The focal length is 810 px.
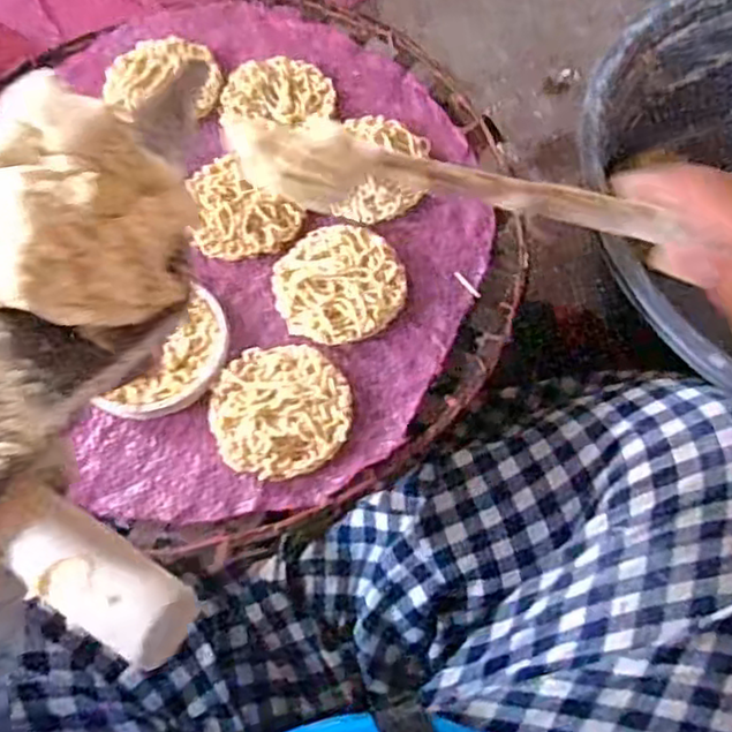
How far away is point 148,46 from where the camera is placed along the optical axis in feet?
1.788

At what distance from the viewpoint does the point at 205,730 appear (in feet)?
1.599

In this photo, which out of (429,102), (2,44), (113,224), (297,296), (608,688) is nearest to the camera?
(113,224)

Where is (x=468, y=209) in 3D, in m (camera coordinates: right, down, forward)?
(0.066, -0.102, 0.508)

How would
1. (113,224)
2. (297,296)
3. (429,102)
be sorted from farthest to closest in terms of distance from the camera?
1. (429,102)
2. (297,296)
3. (113,224)

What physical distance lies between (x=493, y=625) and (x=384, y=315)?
0.190 m

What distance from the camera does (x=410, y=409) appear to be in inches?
18.04

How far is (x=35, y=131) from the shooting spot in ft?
0.742

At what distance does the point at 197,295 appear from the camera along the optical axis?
1.589ft

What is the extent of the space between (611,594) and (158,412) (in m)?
0.264

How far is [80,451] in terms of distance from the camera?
1.516 feet

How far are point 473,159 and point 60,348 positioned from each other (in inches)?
14.08

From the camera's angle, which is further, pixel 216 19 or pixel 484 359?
pixel 216 19

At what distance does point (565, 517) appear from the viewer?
0.480 meters

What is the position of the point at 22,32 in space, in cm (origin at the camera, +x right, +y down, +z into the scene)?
(-35.4, -34.5, 81.0)

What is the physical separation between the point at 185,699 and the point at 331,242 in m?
0.272

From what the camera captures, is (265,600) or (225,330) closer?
(225,330)

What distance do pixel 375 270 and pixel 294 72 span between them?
6.45 inches

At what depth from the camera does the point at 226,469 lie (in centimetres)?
44.9

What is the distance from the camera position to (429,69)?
54.2 cm

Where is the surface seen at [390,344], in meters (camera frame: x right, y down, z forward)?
(0.015, -0.015, 0.479)

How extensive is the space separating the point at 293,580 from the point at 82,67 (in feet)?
1.244

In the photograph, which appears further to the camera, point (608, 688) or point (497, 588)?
point (497, 588)
